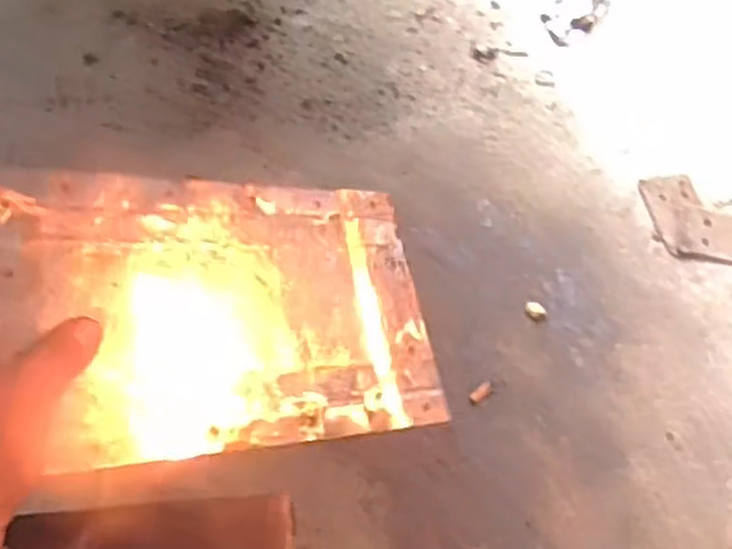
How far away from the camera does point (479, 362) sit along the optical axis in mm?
1014

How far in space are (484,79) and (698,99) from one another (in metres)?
0.330

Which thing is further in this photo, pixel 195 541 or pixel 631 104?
pixel 631 104

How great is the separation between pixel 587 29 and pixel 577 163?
11.19 inches

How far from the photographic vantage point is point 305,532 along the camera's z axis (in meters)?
0.897

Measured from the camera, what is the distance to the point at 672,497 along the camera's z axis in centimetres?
91.8

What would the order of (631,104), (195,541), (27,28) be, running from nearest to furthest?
1. (195,541)
2. (631,104)
3. (27,28)

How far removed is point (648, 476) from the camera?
3.053 ft

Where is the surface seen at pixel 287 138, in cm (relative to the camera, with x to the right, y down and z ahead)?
(-12.1, -21.0, 122.5)

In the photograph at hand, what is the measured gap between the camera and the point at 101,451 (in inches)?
14.96

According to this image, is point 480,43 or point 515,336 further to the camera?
point 480,43

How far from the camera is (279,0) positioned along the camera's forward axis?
1.391 m

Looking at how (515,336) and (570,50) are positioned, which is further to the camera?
(570,50)

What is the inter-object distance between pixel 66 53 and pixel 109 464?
113.1 cm

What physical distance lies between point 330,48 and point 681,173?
1.946 ft

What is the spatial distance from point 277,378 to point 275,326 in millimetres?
32

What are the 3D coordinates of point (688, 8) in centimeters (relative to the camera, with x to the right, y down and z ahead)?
(53.7, -44.3, 132.4)

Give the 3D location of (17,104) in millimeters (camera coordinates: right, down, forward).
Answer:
(-564, -274, 1277)

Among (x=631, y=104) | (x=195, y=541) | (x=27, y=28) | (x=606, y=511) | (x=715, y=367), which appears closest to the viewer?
(x=195, y=541)

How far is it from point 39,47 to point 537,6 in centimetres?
85.6

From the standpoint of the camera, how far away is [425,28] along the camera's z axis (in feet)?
4.407

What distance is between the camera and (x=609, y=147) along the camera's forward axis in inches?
46.73

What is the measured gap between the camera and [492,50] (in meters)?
1.318
